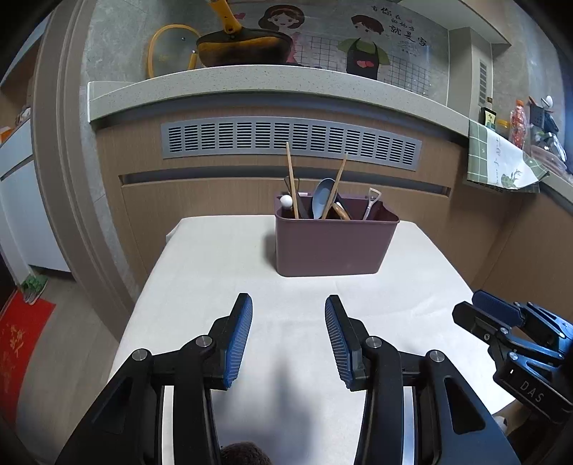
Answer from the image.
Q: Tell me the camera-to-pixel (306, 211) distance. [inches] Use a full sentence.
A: Pixel (306, 211) has a depth from the camera of 13.9 inches.
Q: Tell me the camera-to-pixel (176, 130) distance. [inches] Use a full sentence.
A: Pixel (176, 130) has a depth from the camera of 14.6 inches.
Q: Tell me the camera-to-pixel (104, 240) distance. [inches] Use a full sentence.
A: Pixel (104, 240) has a depth from the camera of 16.6 inches.
